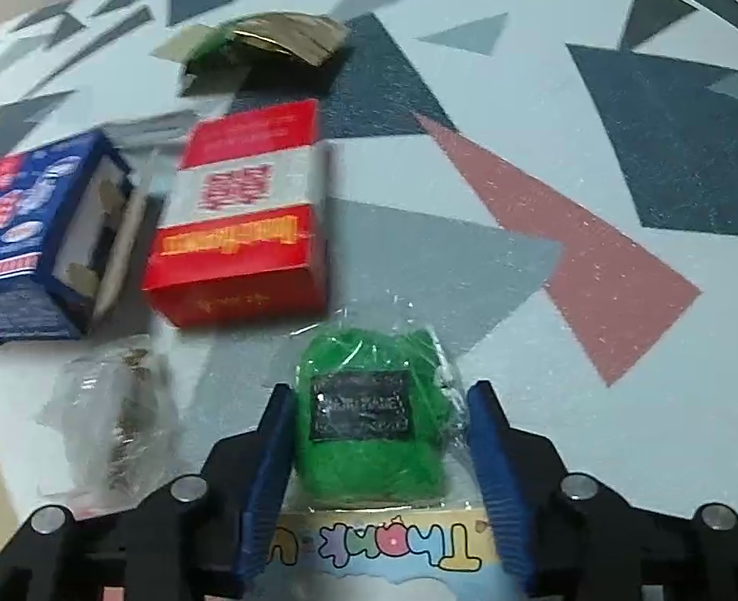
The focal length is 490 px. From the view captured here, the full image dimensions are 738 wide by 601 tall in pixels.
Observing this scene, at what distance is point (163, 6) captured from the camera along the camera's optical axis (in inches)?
14.04

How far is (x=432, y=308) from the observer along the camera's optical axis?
0.502 ft

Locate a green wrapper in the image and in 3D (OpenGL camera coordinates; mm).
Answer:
[265,36], at (-53, 130, -212)

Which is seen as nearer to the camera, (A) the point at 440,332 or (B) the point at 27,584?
(B) the point at 27,584

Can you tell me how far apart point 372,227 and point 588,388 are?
93mm

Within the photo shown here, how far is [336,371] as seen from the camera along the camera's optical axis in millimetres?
123

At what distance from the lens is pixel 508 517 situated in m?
0.081

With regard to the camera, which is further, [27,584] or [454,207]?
[454,207]

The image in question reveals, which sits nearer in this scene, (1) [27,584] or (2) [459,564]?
(1) [27,584]

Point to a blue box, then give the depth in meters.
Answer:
(24,239), 0.143 meters

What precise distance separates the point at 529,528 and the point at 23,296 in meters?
0.172

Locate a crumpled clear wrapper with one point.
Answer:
(118,416)

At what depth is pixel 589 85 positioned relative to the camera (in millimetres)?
208

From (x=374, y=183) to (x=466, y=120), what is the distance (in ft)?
0.180

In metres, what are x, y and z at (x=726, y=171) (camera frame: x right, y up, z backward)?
(0.160, 0.056, -0.168)

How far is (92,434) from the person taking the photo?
12.3 cm

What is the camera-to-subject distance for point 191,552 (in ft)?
0.219

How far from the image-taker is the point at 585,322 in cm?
14.2

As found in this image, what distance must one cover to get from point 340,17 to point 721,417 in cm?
30.3

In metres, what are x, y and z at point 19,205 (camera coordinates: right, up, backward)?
(-0.143, 0.037, -0.157)
